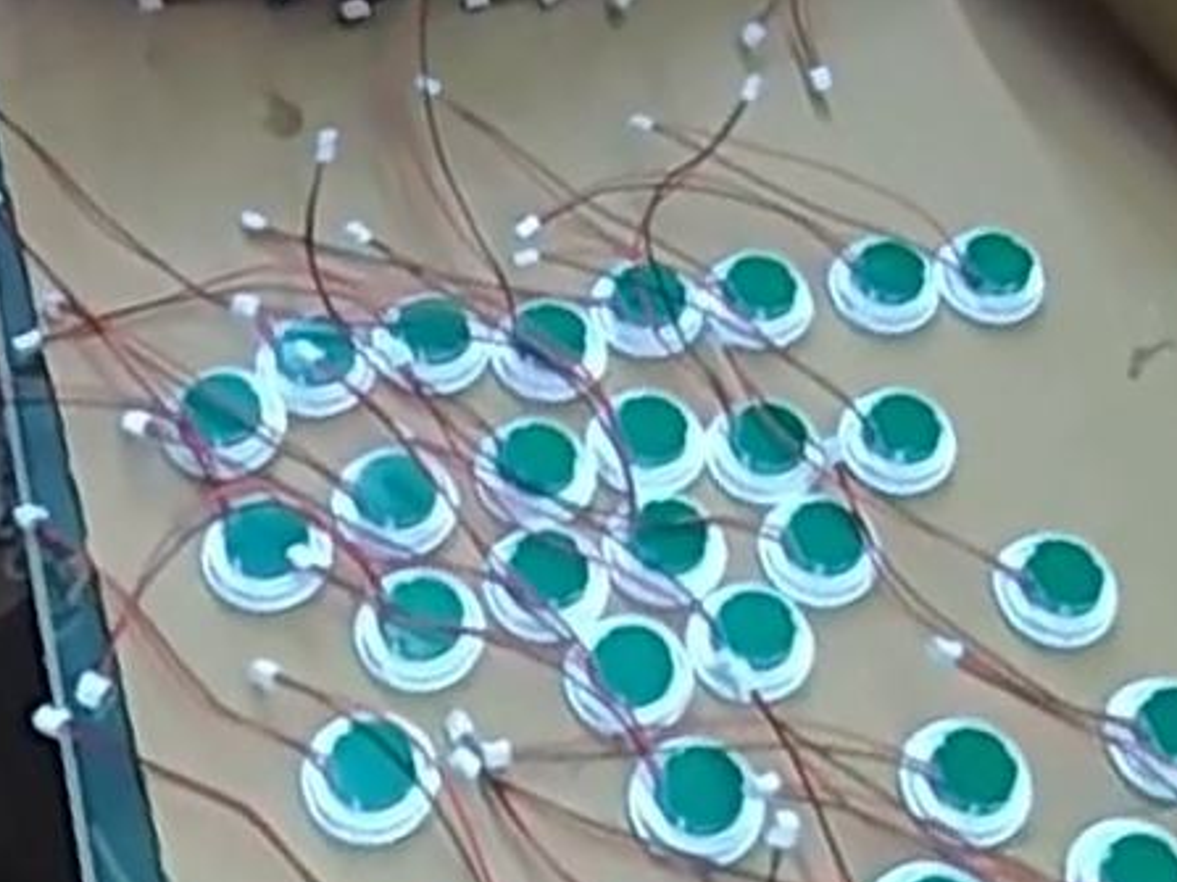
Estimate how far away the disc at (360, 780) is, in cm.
32.0
